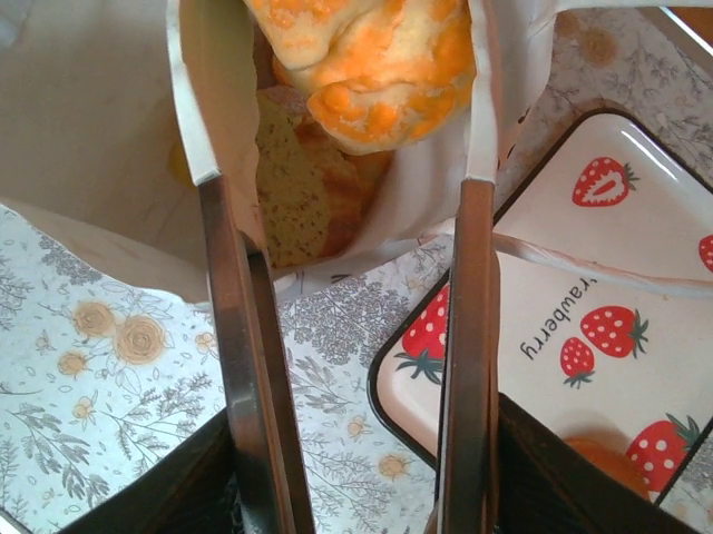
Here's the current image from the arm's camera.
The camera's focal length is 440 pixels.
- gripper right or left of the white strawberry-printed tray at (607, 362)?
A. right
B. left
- B. left
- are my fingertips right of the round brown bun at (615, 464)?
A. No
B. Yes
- A. No
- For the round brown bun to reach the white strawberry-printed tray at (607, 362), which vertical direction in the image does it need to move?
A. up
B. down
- A. up
